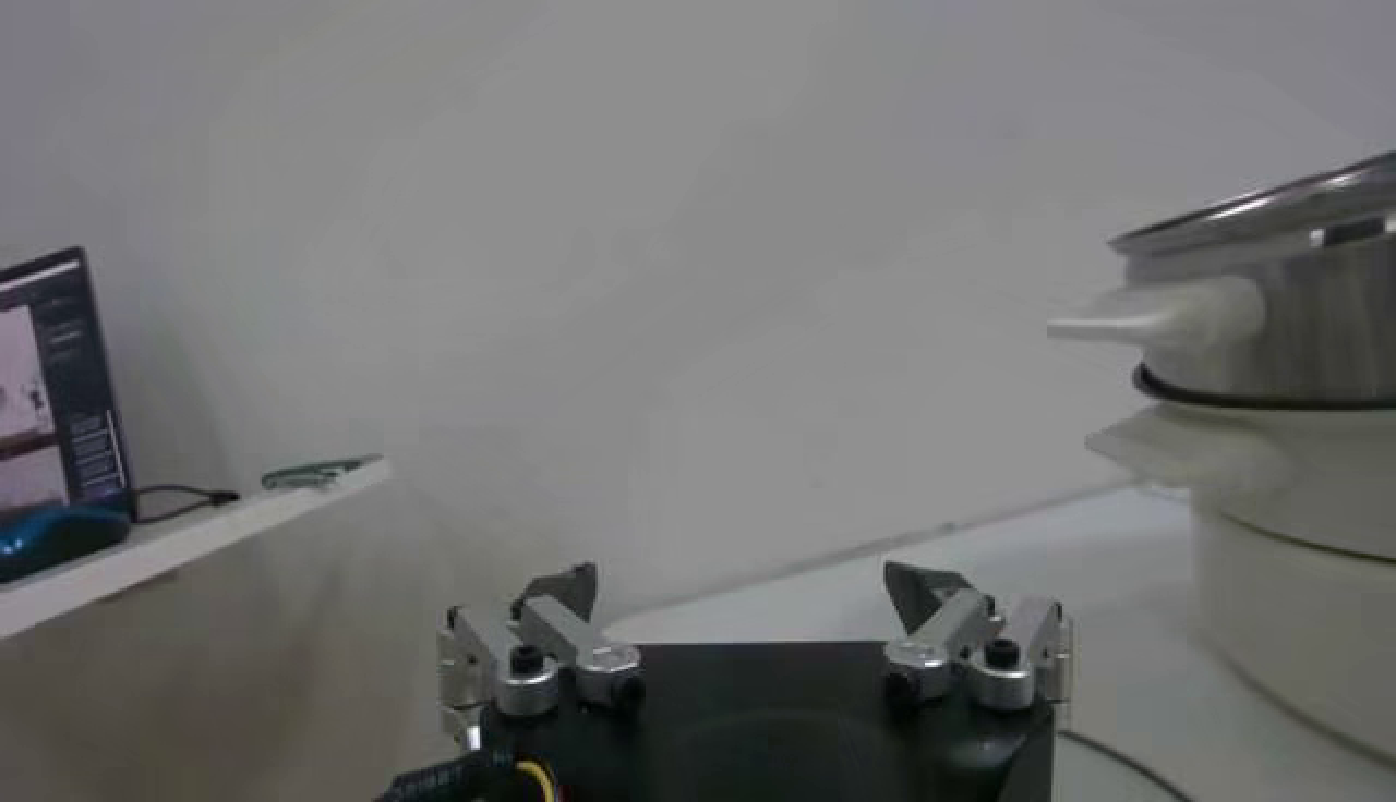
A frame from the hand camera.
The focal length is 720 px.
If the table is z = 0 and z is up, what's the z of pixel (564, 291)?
It's 30.0 centimetres up.
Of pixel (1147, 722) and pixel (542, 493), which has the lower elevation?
It's pixel (1147, 722).
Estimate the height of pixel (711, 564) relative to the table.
It's 2.2 centimetres up.
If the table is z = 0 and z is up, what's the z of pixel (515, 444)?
Its height is 17.8 centimetres.
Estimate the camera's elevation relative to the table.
It's 22.9 centimetres up.
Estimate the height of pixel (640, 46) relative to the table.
Its height is 48.0 centimetres.
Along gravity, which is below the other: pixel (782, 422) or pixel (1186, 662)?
It's pixel (1186, 662).
